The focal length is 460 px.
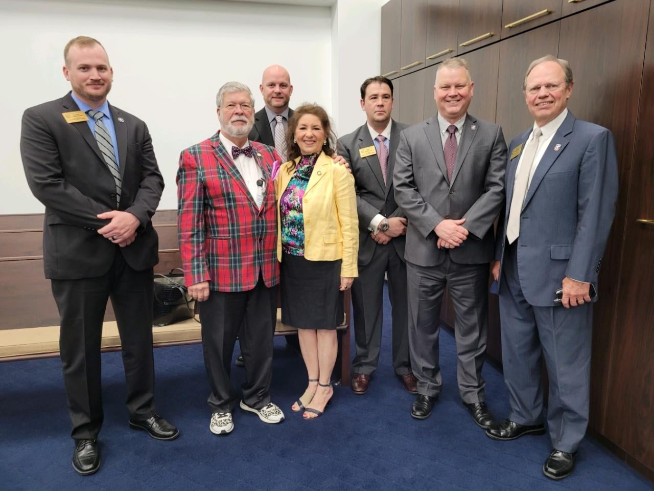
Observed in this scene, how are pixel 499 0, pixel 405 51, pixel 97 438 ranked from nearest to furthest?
pixel 97 438 < pixel 499 0 < pixel 405 51

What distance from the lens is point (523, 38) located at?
8.75ft

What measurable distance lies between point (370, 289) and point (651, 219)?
1.38 m

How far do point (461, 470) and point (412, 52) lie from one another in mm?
3389

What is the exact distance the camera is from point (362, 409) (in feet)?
8.24

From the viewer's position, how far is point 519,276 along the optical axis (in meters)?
2.02

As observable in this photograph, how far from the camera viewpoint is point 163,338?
2.52 meters

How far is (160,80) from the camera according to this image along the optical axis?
4.41 metres

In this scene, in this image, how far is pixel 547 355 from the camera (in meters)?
2.02

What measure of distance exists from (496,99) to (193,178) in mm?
2055

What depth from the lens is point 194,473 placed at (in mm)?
2000

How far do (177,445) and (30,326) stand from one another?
1.15 m

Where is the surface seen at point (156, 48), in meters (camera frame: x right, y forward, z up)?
(-1.62, 4.34, 1.88)

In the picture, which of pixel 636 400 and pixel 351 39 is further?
pixel 351 39

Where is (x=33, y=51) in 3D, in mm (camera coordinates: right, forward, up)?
(-2622, 4066, 1727)

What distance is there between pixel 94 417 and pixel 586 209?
233cm

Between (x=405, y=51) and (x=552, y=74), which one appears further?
(x=405, y=51)

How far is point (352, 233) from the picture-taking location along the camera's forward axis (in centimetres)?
229

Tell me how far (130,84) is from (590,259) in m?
4.19

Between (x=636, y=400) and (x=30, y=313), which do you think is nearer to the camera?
(x=636, y=400)

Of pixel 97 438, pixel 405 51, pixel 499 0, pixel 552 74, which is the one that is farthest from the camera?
pixel 405 51

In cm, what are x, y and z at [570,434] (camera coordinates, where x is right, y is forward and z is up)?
(106, 198, -83)

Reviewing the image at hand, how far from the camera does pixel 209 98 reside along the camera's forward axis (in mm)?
4590
